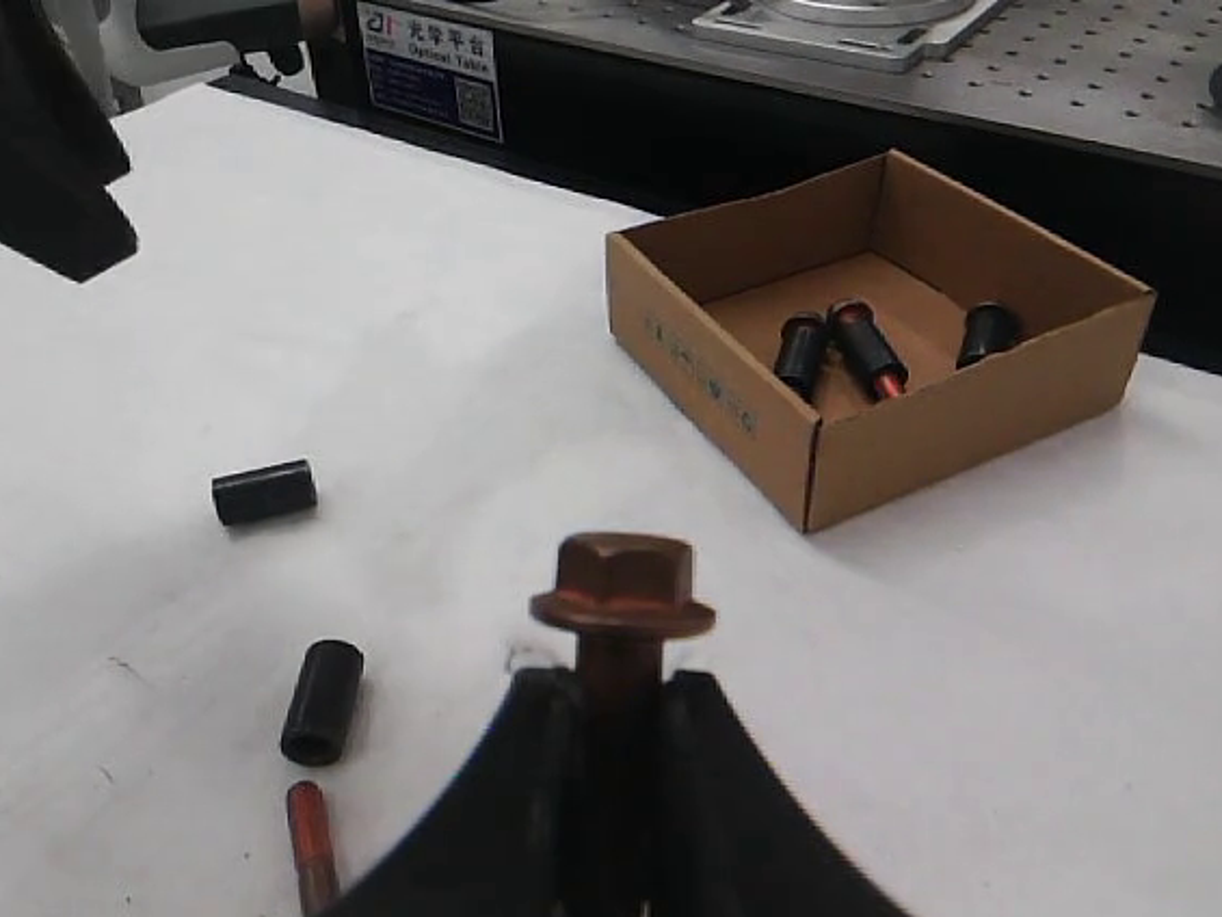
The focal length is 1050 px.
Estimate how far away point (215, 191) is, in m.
0.60
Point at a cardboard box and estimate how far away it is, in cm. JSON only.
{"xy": [924, 444], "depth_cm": 36.2}
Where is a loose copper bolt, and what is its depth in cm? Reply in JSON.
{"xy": [312, 846], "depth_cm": 27.5}
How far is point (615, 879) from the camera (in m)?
0.11
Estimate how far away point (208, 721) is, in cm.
31.8
